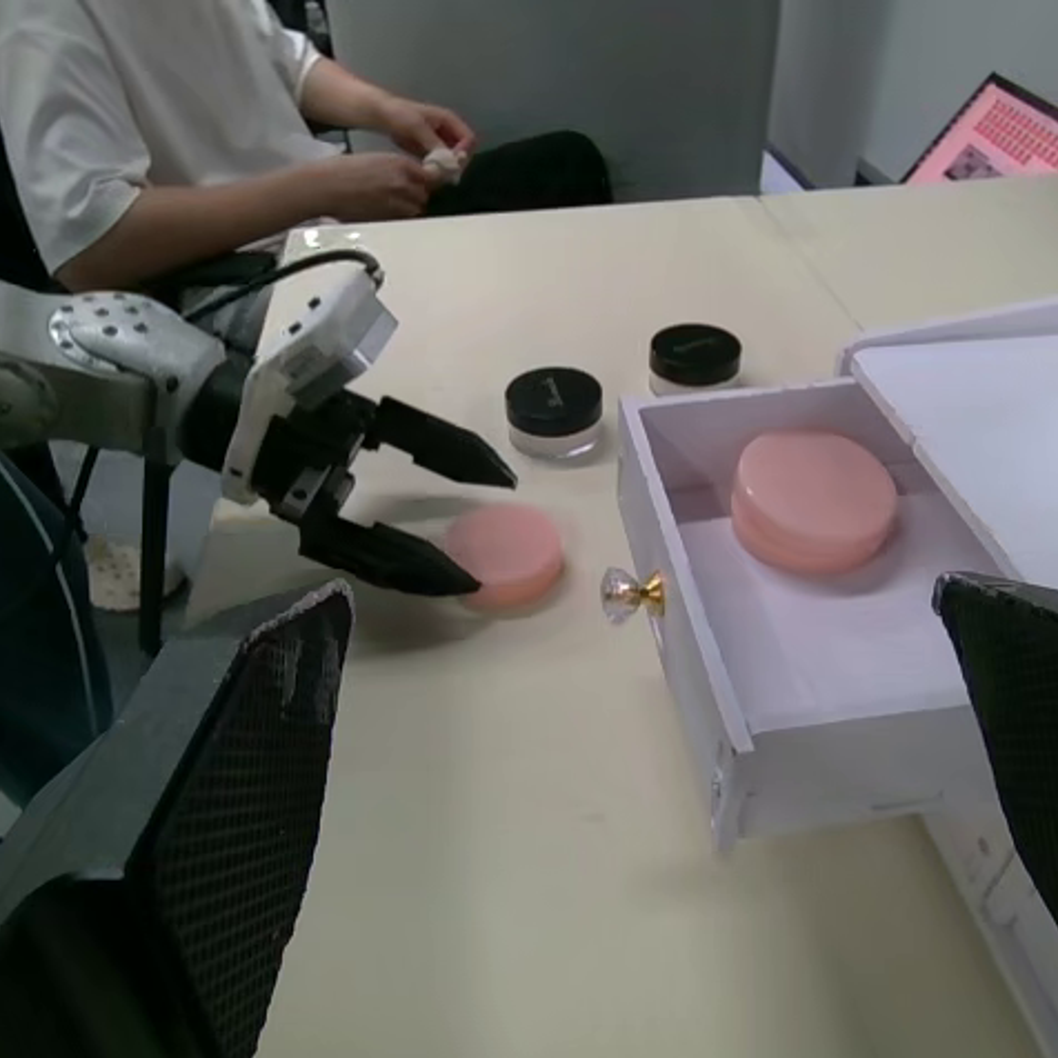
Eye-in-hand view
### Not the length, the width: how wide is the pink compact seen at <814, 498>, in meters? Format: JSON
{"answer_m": 0.053}

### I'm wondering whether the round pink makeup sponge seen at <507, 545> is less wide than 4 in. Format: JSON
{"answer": true}

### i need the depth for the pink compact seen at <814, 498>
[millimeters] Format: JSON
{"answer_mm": 284}

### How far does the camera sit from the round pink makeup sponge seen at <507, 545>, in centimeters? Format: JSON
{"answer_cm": 39.0}

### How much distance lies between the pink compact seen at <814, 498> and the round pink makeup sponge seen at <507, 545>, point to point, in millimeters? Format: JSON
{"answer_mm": 152}

